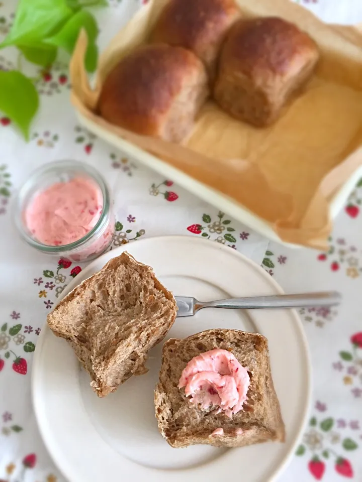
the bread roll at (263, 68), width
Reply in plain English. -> Around 6.3 centimetres, I'd say.
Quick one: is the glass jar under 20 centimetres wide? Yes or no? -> Yes.
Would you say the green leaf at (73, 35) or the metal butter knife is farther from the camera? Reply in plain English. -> I think the green leaf.
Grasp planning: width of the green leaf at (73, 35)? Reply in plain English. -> 4.4 centimetres, roughly.
